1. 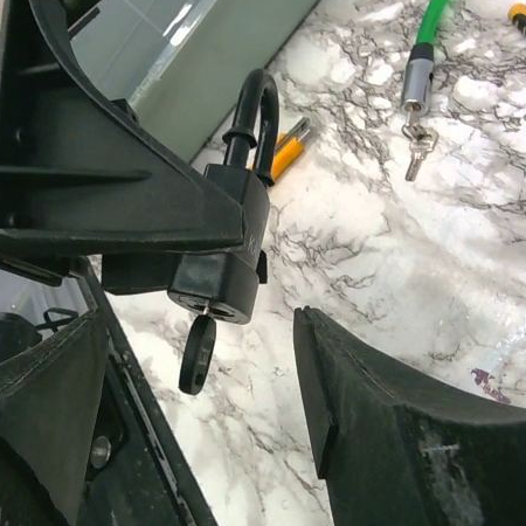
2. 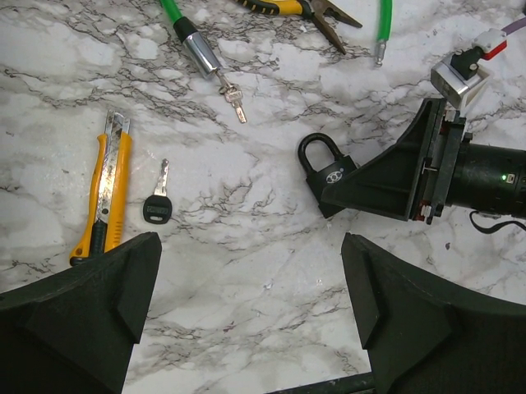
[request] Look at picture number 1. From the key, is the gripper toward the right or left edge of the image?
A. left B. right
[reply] A
